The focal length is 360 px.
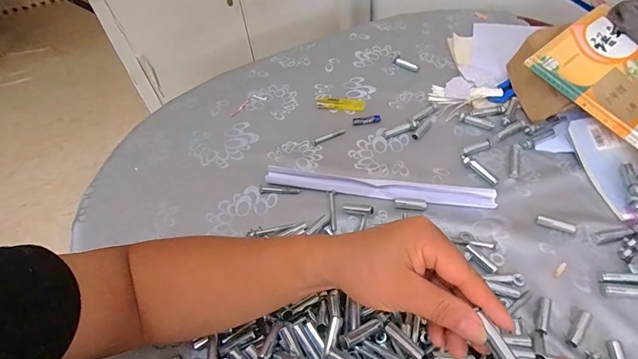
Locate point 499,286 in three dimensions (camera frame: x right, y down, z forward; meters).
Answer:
(0.192, 0.115, 0.382)

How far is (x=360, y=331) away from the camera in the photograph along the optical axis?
326 mm

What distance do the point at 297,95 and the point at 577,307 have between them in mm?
471

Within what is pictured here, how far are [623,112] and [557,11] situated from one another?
1.030 ft

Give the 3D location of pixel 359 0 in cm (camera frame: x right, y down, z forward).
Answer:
(13.7, -61.3, 123.0)

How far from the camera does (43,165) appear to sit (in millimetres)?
1545

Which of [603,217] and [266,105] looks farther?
[266,105]

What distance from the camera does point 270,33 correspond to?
4.160ft

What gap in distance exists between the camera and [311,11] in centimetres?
126.0

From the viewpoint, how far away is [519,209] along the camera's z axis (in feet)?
1.454

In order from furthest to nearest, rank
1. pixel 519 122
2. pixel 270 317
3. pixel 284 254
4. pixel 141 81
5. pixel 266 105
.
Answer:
pixel 141 81 → pixel 266 105 → pixel 519 122 → pixel 270 317 → pixel 284 254

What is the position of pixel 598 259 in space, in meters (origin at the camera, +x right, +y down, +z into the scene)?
(0.314, 0.090, 0.403)

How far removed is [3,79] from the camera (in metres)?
1.860

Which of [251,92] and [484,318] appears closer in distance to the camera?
[484,318]

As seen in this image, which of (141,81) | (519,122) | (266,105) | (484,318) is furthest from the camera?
(141,81)

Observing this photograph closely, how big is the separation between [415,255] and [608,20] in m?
0.517

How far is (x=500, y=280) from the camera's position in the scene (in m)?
0.386

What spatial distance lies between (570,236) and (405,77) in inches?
13.42

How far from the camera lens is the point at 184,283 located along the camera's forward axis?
314 mm

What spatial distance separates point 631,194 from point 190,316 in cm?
50.4

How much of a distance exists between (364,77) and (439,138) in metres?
0.179

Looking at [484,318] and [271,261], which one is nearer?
[484,318]

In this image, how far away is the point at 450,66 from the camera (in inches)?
24.27
